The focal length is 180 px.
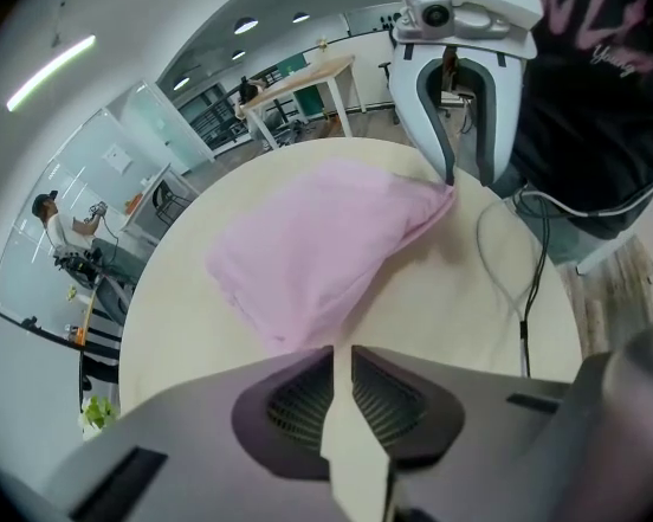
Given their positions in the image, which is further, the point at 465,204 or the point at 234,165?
the point at 234,165

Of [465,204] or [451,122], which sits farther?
[451,122]

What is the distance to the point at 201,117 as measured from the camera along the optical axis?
8.969 feet

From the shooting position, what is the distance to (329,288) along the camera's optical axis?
0.617ft

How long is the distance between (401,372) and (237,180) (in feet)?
1.697

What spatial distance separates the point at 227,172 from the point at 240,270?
3.050 meters

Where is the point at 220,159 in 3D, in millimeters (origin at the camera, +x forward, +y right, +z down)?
(3029, -2140, -2015)

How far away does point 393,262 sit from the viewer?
0.582ft

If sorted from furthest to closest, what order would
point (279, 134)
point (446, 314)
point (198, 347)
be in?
1. point (279, 134)
2. point (198, 347)
3. point (446, 314)

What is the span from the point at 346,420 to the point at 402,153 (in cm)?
36.0

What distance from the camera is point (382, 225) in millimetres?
196

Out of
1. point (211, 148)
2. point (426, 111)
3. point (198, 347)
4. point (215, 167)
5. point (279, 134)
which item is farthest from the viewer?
point (211, 148)

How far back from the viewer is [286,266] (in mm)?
222

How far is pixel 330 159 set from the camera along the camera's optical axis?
1.013 ft

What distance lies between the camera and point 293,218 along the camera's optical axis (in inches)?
10.13

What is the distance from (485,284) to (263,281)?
25.2cm

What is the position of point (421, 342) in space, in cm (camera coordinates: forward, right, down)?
(13.6, 8.2, 7.2)

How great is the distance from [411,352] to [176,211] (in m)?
3.800

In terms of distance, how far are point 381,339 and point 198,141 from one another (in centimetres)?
462.8

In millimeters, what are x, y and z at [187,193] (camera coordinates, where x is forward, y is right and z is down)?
(2564, -2401, -1143)

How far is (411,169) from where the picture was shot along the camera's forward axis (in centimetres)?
23.0

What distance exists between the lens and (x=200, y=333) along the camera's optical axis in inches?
9.46

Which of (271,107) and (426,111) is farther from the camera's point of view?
(271,107)
